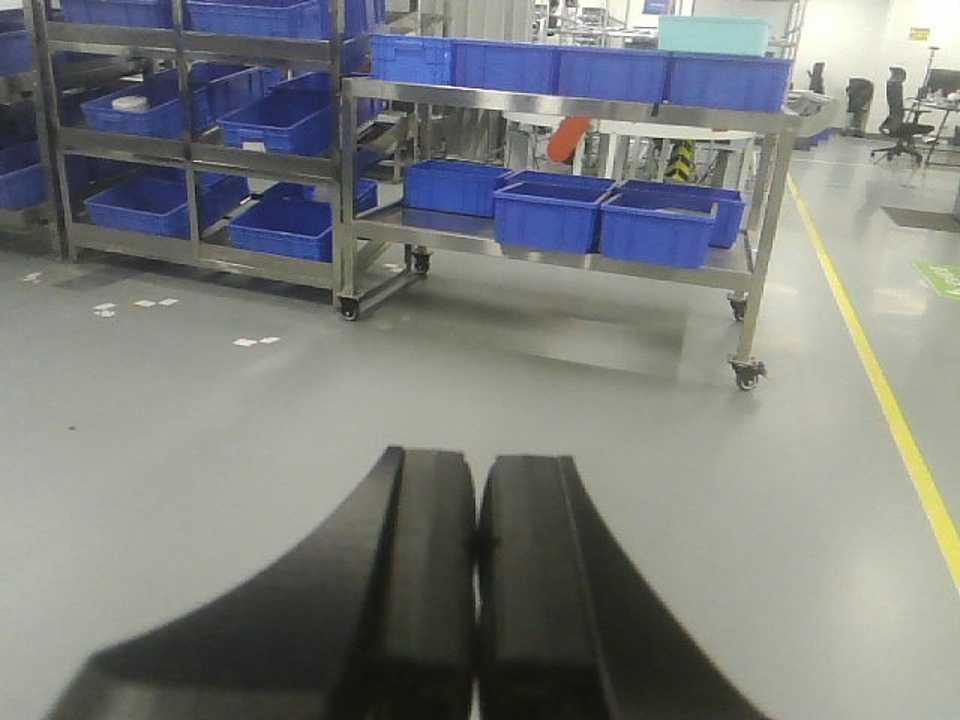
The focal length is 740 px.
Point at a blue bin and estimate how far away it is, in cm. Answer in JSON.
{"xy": [537, 216], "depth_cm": 239.3}
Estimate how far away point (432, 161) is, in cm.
282.5
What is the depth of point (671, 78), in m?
2.22
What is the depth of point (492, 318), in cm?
283.8
